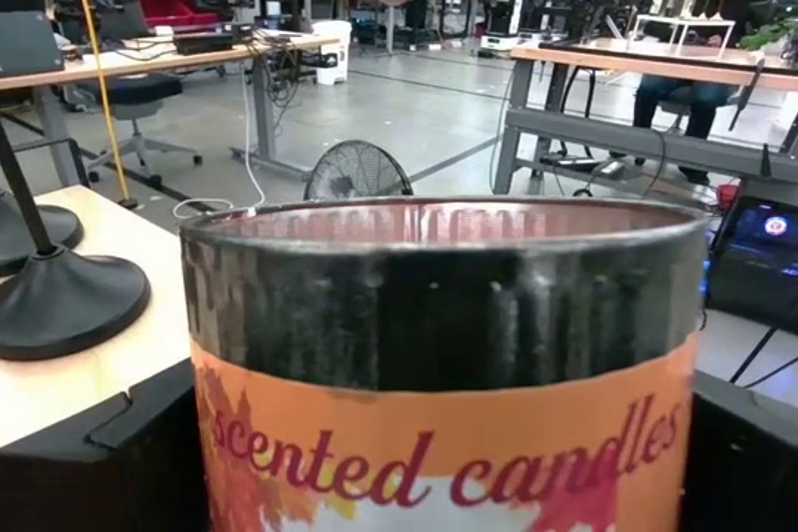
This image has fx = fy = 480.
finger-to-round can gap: 6.0 cm
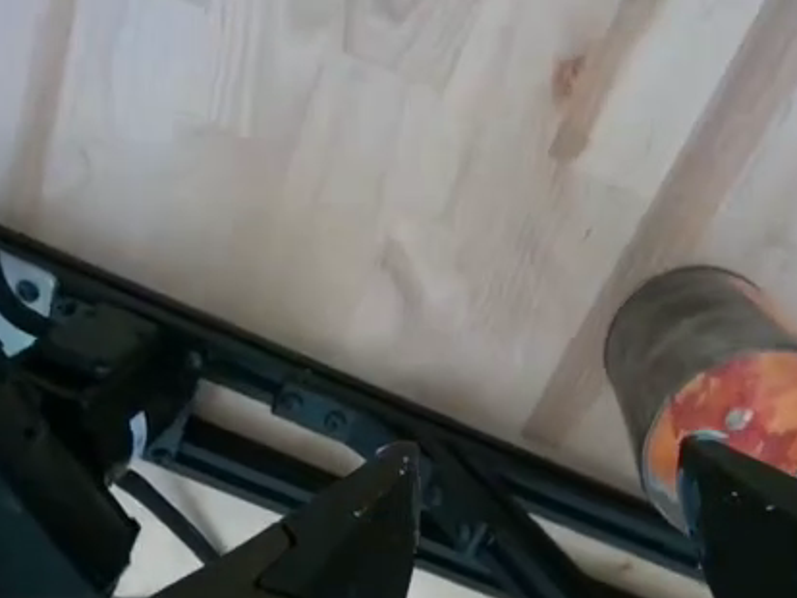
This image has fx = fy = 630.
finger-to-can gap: 10.8 cm
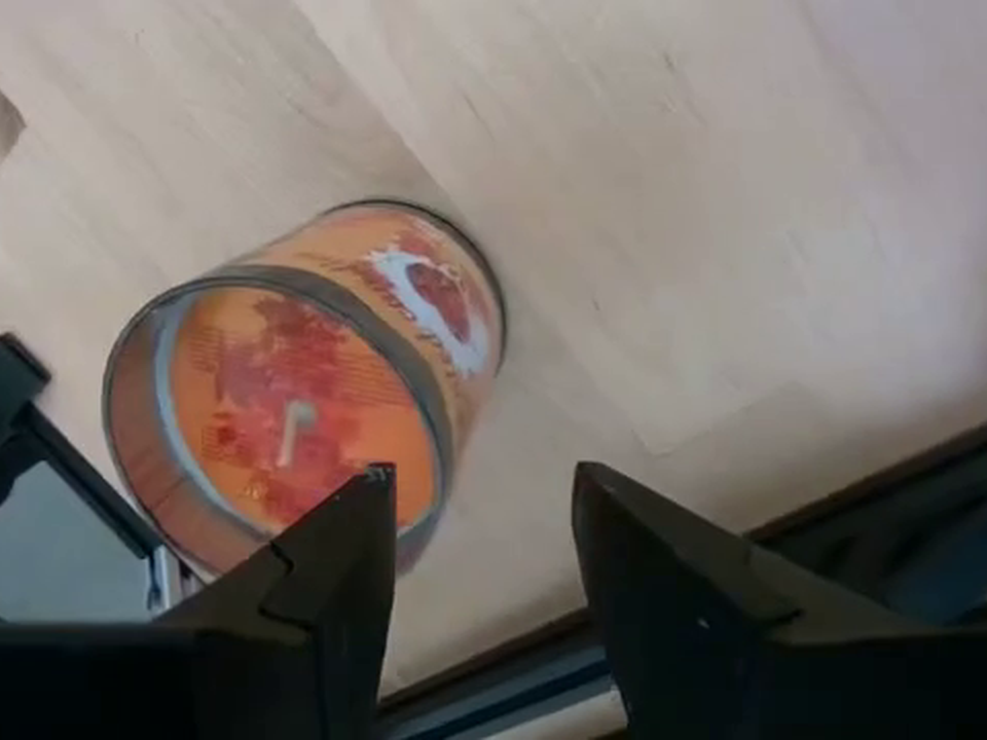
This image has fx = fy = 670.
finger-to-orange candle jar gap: 4.8 cm
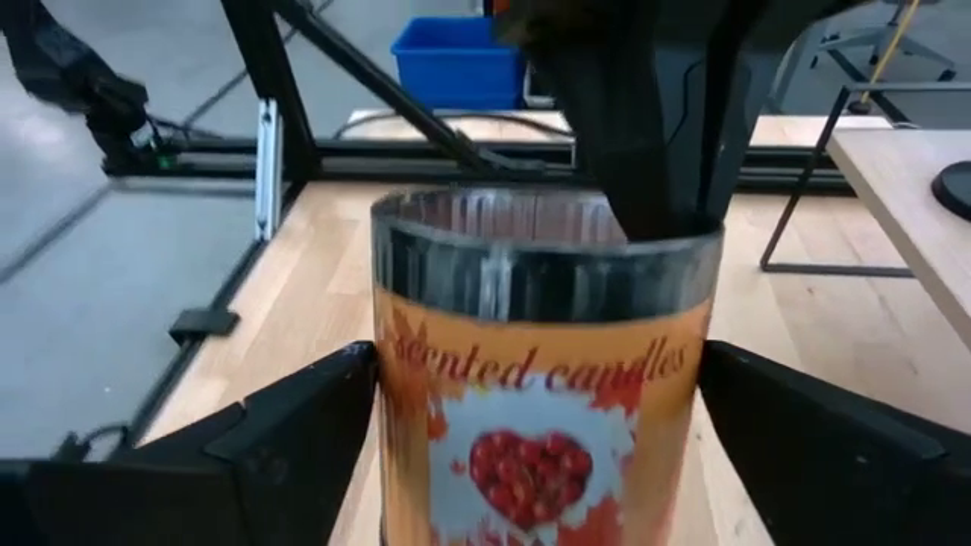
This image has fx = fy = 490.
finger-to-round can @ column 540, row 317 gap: 3.3 cm
